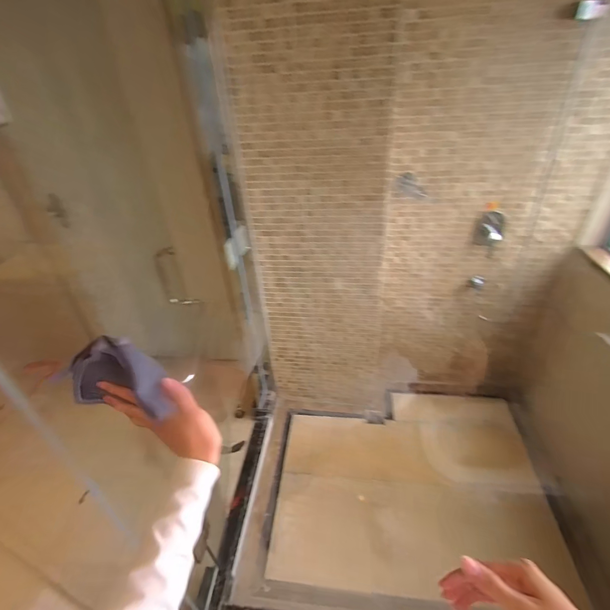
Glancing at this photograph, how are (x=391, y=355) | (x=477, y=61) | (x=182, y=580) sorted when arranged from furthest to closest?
(x=391, y=355), (x=477, y=61), (x=182, y=580)

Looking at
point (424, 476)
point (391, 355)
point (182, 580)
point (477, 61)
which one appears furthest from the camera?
point (391, 355)

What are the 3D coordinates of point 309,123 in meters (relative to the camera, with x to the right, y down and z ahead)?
(0.014, -0.595, 1.143)

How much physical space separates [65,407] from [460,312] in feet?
5.996

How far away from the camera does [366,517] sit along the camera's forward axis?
1.353 meters

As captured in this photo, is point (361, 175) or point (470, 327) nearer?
point (361, 175)

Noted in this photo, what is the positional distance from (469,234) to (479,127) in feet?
1.311

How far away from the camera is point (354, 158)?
116.5cm

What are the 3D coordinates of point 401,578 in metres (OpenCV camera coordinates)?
(0.330, 0.941, 1.199)

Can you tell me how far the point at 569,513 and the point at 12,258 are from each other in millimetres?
2566

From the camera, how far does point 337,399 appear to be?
68.40 inches

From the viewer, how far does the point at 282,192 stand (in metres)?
1.278

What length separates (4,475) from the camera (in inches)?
63.54

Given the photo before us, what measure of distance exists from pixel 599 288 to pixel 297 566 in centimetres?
154.8

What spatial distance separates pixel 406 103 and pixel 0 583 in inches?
88.08

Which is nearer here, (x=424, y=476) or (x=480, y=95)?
(x=480, y=95)

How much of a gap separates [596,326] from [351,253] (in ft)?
3.251

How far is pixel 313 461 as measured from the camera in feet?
5.014

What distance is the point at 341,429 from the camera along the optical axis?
154.8cm

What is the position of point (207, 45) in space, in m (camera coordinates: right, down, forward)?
(-0.284, -0.760, 1.020)

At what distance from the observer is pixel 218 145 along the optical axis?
3.856 feet

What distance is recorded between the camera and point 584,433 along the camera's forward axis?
4.102 feet

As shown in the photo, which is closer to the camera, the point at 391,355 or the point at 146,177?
the point at 146,177
